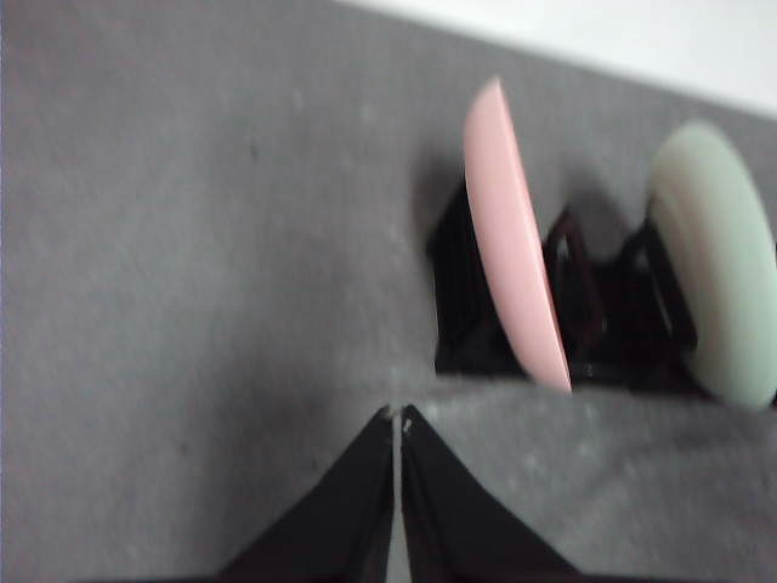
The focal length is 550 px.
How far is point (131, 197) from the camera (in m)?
0.39
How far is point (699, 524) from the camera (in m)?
0.38
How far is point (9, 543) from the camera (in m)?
0.27
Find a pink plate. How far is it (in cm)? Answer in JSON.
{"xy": [498, 191], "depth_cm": 28.4}
